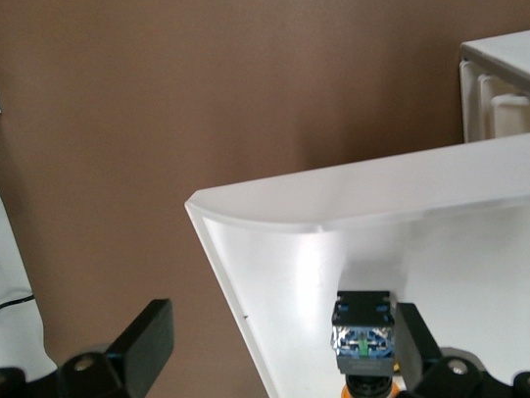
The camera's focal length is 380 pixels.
| fingertip-to-button at 363,332 distance | 2.8 inches |
